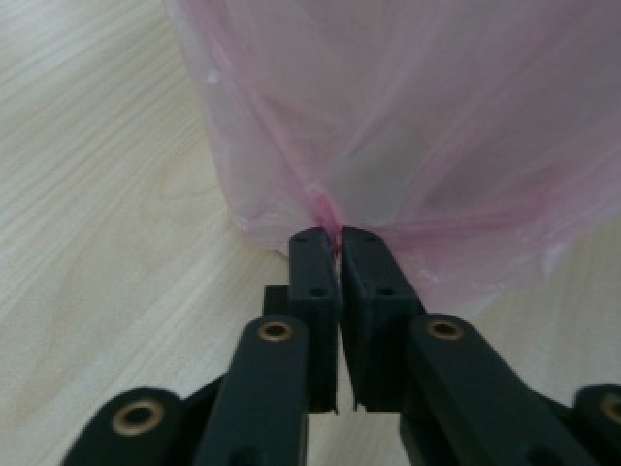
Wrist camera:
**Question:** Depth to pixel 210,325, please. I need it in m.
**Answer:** about 0.139 m

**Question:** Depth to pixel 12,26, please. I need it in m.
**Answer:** about 0.231 m

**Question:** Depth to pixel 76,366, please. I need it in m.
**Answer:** about 0.128 m

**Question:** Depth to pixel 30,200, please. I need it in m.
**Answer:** about 0.163 m

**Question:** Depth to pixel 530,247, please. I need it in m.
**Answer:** about 0.151 m

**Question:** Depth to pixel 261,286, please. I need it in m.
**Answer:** about 0.149 m

